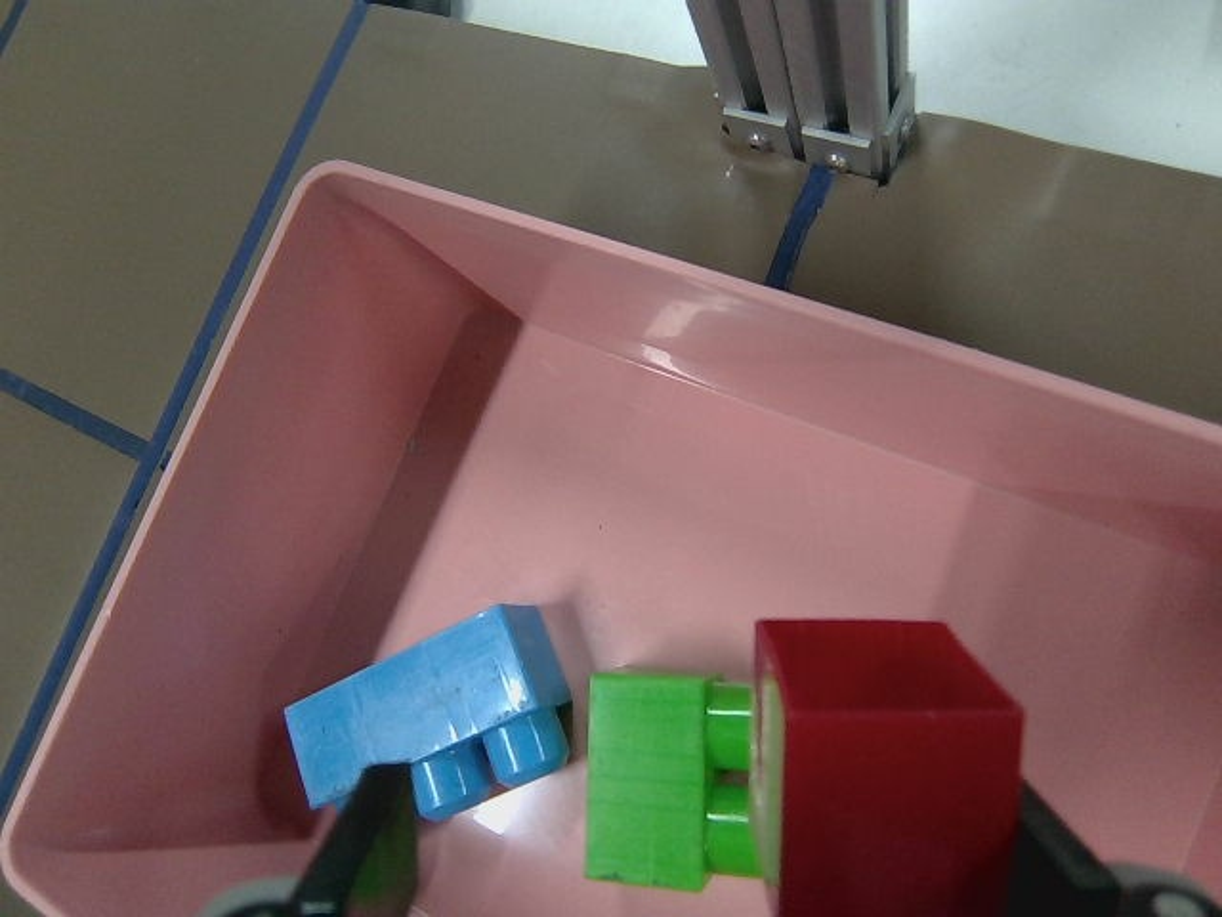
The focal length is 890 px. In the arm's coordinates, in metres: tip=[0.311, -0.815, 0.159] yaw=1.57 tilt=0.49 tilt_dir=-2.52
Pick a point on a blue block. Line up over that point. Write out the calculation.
Blue block: at (461, 707)
Spot straight below the gripper: (786, 746)
Error right in the picture ≈ -0.104 m
Error up in the picture ≈ 0.015 m
Picture right, in the arm's axes = (cos(yaw), sin(yaw)) = (cos(1.57), sin(1.57)) = (0.001, 1.000)
Picture up, in the arm's axes = (-sin(yaw), cos(yaw)) = (-1.000, 0.001)
Move = error right * picture right + error up * picture up = -0.104 * (0.001, 1.000) + 0.015 * (-1.000, 0.001) = (-0.015, -0.104) m
Goal = tip + move = (0.311, -0.815) + (-0.015, -0.104) = (0.296, -0.919) m
Distance to move = sqrt((-0.015)^2 + (-0.104)^2) = 0.105 m
Lined up before the move (within 0.02 m)? 0.105 >= 0.02, so no
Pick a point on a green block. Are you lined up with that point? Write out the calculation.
Green block: at (669, 826)
Spot straight below the gripper: (786, 746)
Error right in the picture ≈ -0.033 m
Error up in the picture ≈ -0.021 m
Picture right, in the arm's axes = (cos(yaw), sin(yaw)) = (cos(1.57), sin(1.57)) = (0.001, 1.000)
Picture up, in the arm's axes = (-sin(yaw), cos(yaw)) = (-1.000, 0.001)
Move = error right * picture right + error up * picture up = -0.033 * (0.001, 1.000) + (-0.021) * (-1.000, 0.001) = (0.021, -0.033) m
Goal = tip + move = (0.311, -0.815) + (0.021, -0.033) = (0.332, -0.848) m
Distance to move = sqrt(0.021^2 + (-0.033)^2) = 0.039 m
Lined up (within 0.02 m)? 0.039 >= 0.02, so no
